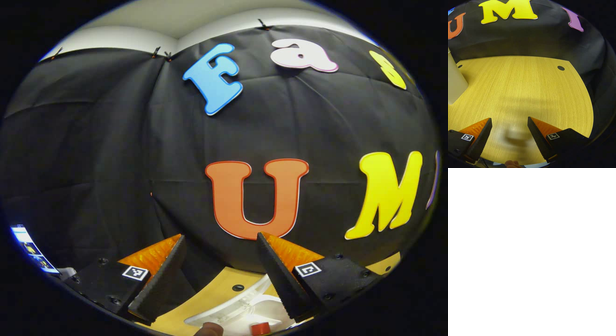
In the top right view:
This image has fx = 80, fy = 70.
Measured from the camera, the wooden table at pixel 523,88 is 33.5 centimeters away.
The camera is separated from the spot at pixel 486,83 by 32.9 centimeters.
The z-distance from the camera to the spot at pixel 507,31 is 33.4 centimeters.
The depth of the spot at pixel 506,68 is 42.5 centimeters.
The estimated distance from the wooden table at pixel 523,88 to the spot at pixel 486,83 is 19.1 centimeters.
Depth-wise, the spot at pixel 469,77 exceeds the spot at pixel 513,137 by 15.2 centimeters.
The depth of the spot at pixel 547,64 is 50.2 centimeters.
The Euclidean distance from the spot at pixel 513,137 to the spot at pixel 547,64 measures 50.7 centimeters.
